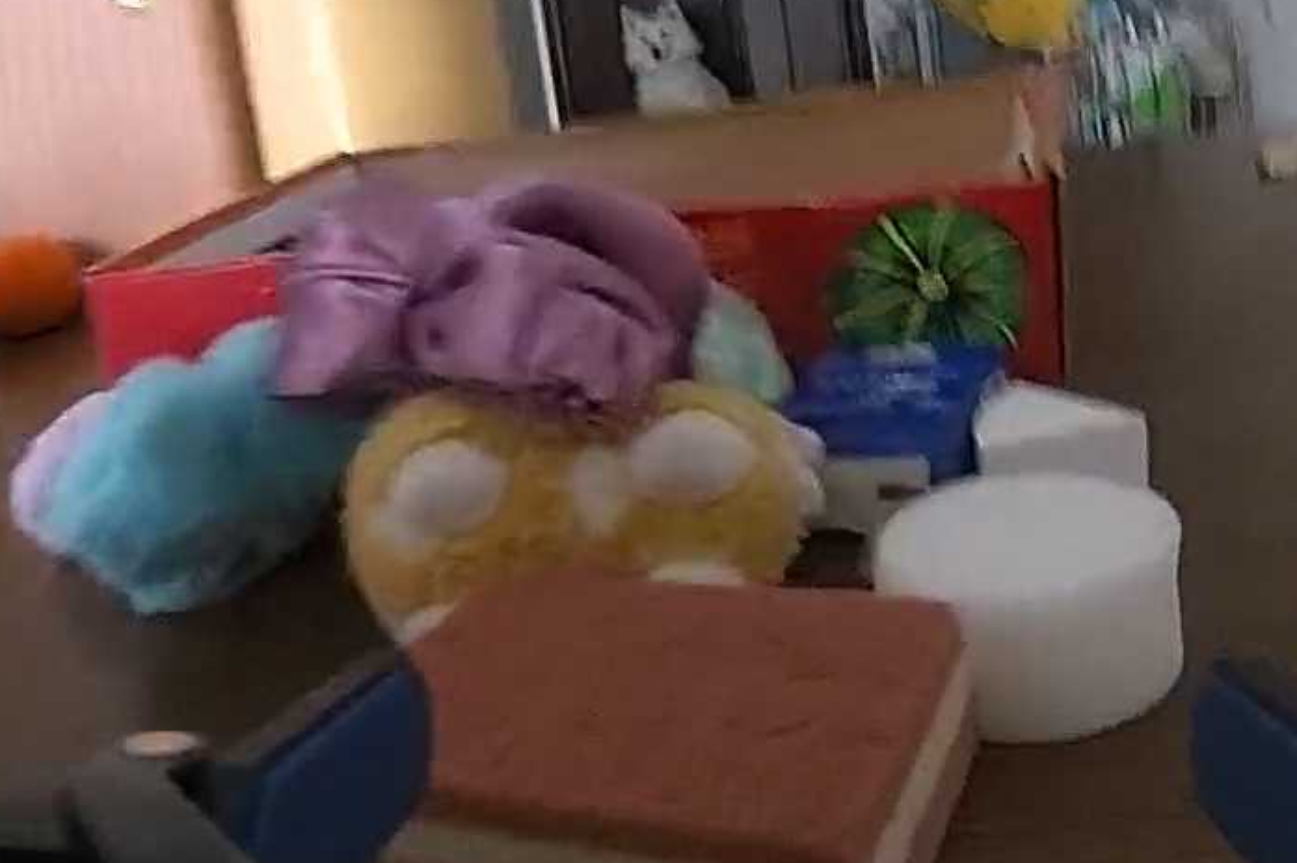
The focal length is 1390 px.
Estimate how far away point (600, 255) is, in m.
0.297
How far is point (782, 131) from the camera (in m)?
0.599
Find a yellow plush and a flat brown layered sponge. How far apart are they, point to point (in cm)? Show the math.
Yellow plush: at (562, 495), depth ≈ 27.5 cm
Flat brown layered sponge: at (693, 746), depth ≈ 20.1 cm
Gap across the image ≈ 4.4 cm
Depth gap = 27.5 - 20.1 = 7.4 cm
Total distance = √(gap across the image² + depth gap²) = √(4.4² + 7.4²) = 8.6 cm
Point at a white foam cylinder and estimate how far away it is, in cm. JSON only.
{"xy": [1037, 588], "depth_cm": 23.4}
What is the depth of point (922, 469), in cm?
31.8
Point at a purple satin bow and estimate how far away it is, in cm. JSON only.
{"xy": [497, 300], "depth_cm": 27.3}
